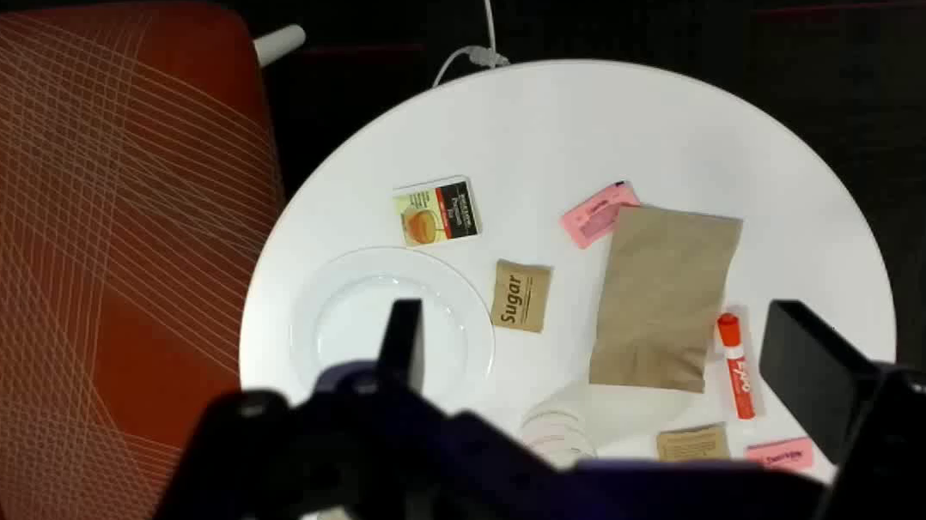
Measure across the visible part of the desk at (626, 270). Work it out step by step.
Real size: about 54.5 cm
Opposite edges: (298, 190), (896, 337)
Apparent size = sqrt((896 - 298)^2 + (337 - 190)^2) = 616 px
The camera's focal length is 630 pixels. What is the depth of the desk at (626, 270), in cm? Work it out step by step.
Distance from the camera = focal length * real size / apparent size = 630 * 54.5 / 616 = 55.7 cm
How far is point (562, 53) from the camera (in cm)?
120.8
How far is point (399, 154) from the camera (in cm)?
52.2
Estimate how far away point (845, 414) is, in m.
0.127
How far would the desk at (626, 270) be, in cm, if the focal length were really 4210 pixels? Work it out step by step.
Distance from the camera = focal length * real size / apparent size = 4210 * 54.5 / 616 = 372.5 cm
